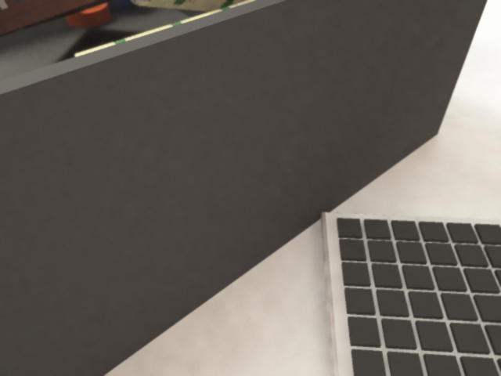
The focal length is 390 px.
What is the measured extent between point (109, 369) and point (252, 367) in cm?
8.0

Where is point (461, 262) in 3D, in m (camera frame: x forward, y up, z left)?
(0.252, -0.048, -0.135)

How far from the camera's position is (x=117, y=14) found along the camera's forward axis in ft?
2.02

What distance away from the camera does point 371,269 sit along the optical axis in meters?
0.25

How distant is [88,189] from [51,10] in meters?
0.32

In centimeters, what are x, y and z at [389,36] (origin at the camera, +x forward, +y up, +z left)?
(23.1, 8.9, -8.1)

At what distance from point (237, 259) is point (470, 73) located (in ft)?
1.27

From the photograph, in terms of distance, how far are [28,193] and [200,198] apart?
0.08m

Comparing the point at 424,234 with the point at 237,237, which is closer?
the point at 237,237

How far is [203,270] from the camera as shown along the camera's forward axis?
23.2cm

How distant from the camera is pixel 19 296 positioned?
154 millimetres

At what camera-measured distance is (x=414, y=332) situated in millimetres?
221

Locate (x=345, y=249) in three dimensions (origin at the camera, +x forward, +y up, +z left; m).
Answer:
(0.260, -0.041, -0.063)

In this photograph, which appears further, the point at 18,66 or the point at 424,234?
the point at 18,66

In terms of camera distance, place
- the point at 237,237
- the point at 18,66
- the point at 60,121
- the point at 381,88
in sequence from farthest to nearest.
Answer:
the point at 18,66
the point at 381,88
the point at 237,237
the point at 60,121

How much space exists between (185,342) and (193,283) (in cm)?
3.6

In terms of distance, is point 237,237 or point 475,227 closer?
point 237,237

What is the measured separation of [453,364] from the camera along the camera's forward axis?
0.673ft

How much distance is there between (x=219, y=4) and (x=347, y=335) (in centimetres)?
34.6

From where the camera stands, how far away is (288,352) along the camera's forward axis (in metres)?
0.23

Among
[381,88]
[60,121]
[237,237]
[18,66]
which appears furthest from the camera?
[18,66]

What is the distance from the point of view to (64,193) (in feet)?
0.47

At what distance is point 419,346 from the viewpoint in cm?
21.5
